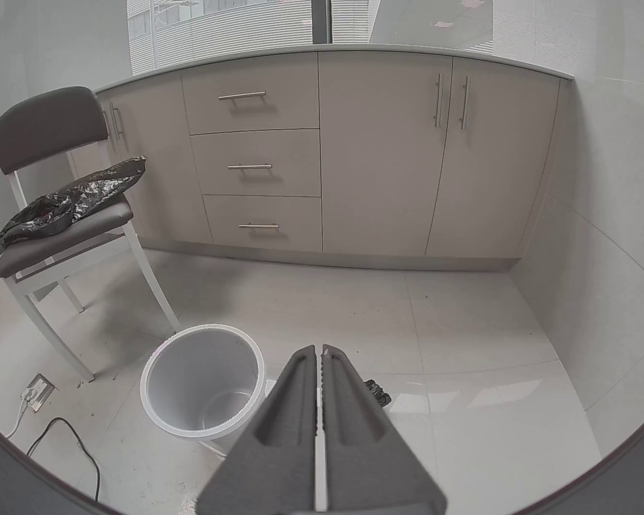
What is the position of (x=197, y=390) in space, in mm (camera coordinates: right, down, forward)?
(-288, 323, 535)

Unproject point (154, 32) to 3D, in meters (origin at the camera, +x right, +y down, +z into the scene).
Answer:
(-0.910, -1.168, 0.848)

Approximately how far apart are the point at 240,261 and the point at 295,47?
33.67 inches

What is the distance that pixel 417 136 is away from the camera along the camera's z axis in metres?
0.65

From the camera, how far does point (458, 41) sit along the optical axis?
2.485 ft

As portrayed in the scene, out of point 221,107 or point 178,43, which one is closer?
point 221,107

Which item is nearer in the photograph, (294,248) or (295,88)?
(295,88)

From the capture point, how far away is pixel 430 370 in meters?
0.66

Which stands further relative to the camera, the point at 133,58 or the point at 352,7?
the point at 133,58

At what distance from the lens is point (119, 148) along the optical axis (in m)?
0.77

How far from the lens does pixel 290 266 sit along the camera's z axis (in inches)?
41.62

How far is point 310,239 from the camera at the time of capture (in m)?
0.91

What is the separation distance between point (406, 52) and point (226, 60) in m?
0.52

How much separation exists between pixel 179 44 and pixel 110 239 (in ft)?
3.75

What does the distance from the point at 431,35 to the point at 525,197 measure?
77.0cm

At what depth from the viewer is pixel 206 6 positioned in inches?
30.25

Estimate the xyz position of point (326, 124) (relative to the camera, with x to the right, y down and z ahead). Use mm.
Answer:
(15, -381, 663)

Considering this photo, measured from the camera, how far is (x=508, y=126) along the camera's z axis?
0.58 m

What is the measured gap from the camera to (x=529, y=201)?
710 mm

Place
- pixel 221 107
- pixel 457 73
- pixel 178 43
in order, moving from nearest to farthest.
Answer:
pixel 457 73, pixel 221 107, pixel 178 43

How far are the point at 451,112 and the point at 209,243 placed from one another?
3.273 ft

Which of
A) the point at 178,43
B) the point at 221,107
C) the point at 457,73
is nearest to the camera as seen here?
the point at 457,73

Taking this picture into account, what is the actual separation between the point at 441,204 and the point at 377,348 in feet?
1.61
